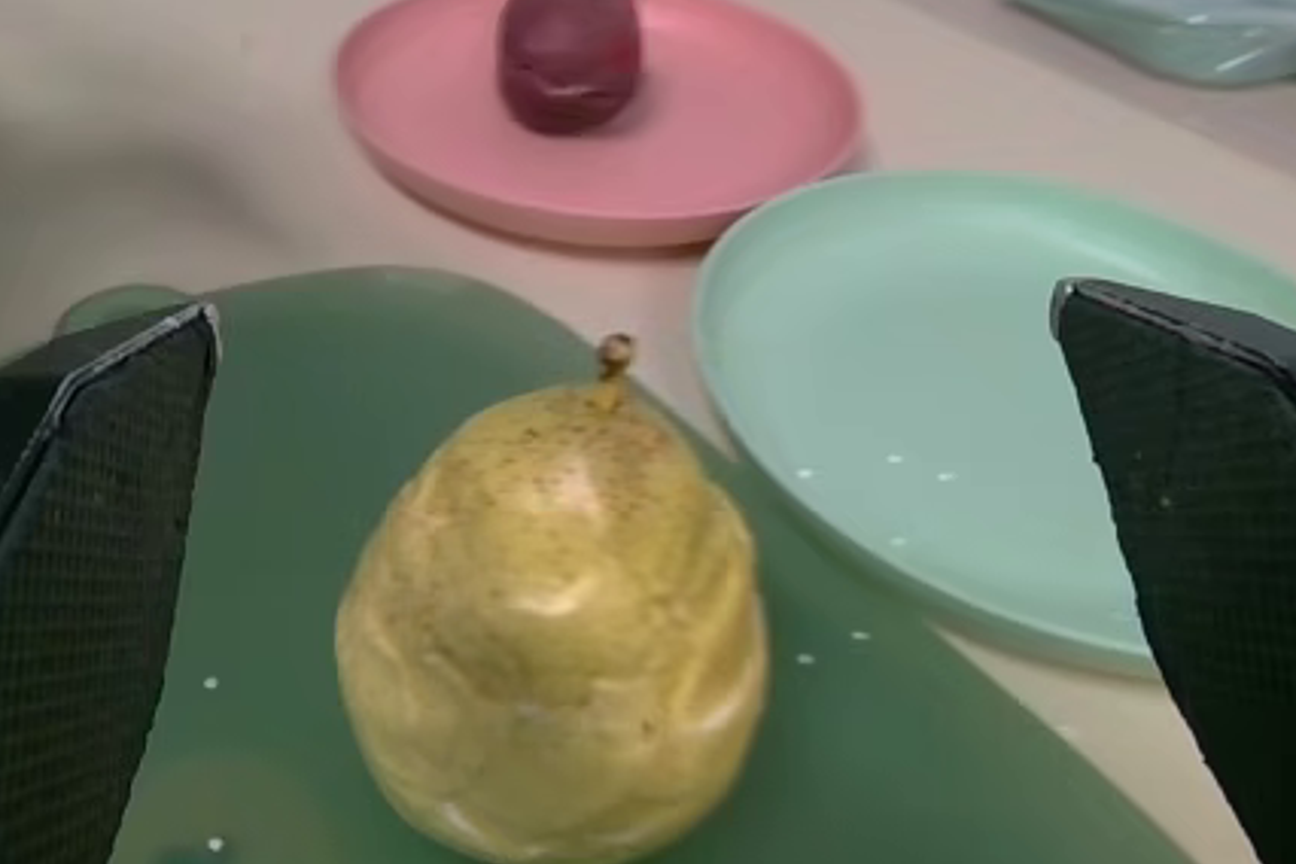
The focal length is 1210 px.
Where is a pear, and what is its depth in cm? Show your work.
Position in the image: (546, 619)
Opposite edges: (443, 443), (669, 843)
Span in the image = √((669 − 443)² + (843 − 443)²) = 459 px
True span ≈ 7.4 cm
Distance from the camera = focal length × true span ÷ span in the image = 1210 × 7.4 ÷ 459 = 19.5 cm
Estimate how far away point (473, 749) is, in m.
0.182
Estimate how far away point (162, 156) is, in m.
0.415
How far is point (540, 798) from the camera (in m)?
0.182
